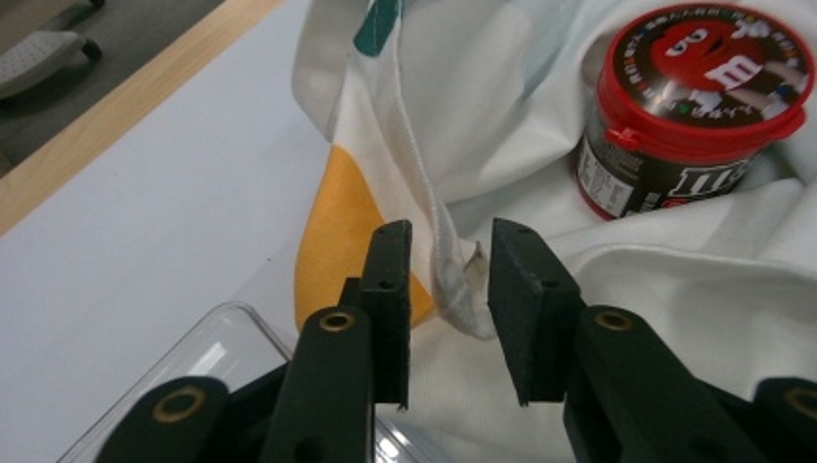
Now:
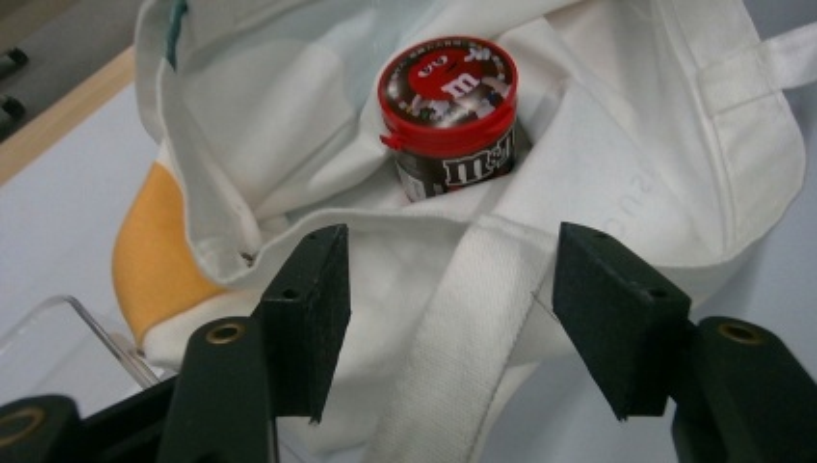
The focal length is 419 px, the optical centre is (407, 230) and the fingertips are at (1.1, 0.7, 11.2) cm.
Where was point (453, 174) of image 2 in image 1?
[686, 184]
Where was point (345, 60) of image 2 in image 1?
[535, 25]
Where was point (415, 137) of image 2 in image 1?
[660, 136]
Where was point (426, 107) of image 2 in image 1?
[686, 98]
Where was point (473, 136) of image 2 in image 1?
[746, 140]
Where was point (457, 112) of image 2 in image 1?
[733, 109]
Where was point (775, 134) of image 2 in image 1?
out of view
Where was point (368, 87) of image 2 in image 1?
[543, 57]
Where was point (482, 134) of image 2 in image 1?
[761, 139]
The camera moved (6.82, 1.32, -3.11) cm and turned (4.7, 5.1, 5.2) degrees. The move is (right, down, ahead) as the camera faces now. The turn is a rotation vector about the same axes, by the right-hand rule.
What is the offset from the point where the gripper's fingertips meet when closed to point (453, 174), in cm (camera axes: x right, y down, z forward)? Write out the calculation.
Same point in image 1: (686, 184)
Lens distortion: small
Without the rotation = (686, 184) rotated by (-4.7, -5.1, -5.2) degrees = (630, 198)
Disparity in x = 630 - 453 = 177 px
Pixels from centre = 630 - 407 = 223 px
Depth = (focal length * move right - pixels from centre * move ahead) / disparity = (419 * 6.82 - 223 * (-3.11)) / 177 = (2857.58 - (-693.53)) / 177 = 3551.11 / 177 = 20.1 cm
Right of the camera = (x - centre x) * depth / focal length = (453 - 407) * 20.1 / 419 = 2.2 cm
Down from the camera = (y - centre y) * depth / focal length = (174 - 230) * 20.1 / 419 = -2.7 cm
From the fingertips = (right, down, depth) - fingertips = (2.2, -2.7, 20.1) - (1.1, 0.7, 11.2) = (1.1, -3.4, 8.9) cm
Would closing now pinch that exact spot? no
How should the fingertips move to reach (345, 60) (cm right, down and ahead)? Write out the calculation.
Same point in image 1: (535, 25)
Lens distortion: small
Without the rotation = (535, 25) rotated by (-4.7, -5.1, -5.2) degrees = (475, 61)
Disparity in x = 475 - 345 = 130 px
Pixels from centre = 475 - 407 = 68 px
Depth = (focal length * move right - pixels from centre * move ahead) / disparity = (419 * 6.82 - 68 * (-3.11)) / 130 = (2857.58 - (-211.48)) / 130 = 3069.06 / 130 = 23.6 cm
Right of the camera = (x - centre x) * depth / focal length = (345 - 407) * 23.6 / 419 = -3.5 cm
Down from the camera = (y - centre y) * depth / focal length = (60 - 230) * 23.6 / 419 = -9.6 cm
From the fingertips = (right, down, depth) - fingertips = (-3.5, -9.6, 23.6) - (1.1, 0.7, 11.2) = (-4.6, -10.3, 12.4) cm
Would closing now pinch that exact spot? no
